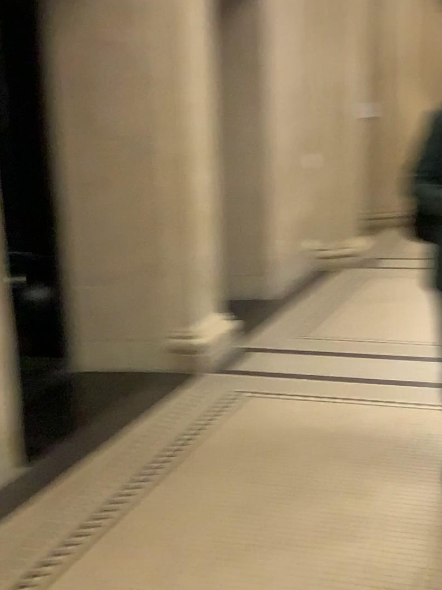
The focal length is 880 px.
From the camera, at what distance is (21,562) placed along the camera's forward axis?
3151 mm

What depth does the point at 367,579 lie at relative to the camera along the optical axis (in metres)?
2.95

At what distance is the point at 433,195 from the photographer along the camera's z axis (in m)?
3.49

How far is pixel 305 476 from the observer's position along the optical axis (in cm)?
390

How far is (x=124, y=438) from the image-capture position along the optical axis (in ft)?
14.5

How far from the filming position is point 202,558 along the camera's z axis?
3.16 meters

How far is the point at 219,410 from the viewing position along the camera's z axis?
485cm

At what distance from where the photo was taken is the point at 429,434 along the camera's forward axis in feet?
14.4

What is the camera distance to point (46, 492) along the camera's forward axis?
12.4ft
